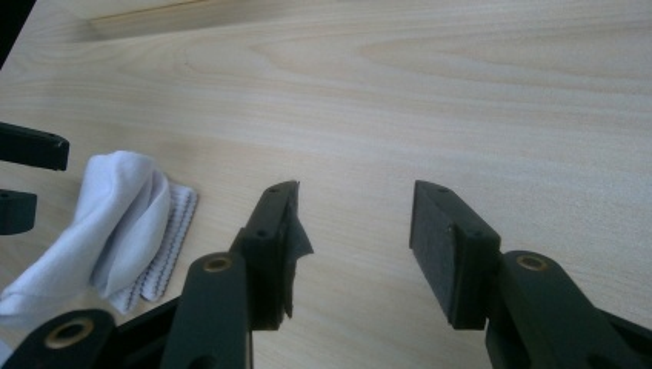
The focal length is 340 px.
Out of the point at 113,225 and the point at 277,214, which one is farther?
the point at 113,225

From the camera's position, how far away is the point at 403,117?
16.7 centimetres

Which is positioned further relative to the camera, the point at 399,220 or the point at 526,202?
the point at 399,220

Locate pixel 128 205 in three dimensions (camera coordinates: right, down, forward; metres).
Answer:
(-0.110, 0.012, 0.185)

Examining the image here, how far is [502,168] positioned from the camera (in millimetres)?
142

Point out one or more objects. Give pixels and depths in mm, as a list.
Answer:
- sock (123,223): 187 mm

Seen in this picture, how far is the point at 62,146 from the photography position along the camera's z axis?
207 millimetres

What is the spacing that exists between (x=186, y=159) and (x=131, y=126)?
0.244 ft

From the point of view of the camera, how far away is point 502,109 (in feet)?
0.483

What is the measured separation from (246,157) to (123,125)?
13.3 cm

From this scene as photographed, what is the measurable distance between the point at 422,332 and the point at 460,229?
8.6 centimetres

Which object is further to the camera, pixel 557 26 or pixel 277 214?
pixel 557 26

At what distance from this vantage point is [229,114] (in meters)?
0.218

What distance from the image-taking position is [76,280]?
17.2 cm

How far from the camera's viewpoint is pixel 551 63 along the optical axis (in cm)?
14.3

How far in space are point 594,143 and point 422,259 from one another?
9.3cm

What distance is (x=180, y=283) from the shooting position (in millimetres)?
201

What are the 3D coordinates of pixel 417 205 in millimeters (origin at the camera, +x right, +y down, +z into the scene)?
(27, 6, 100)
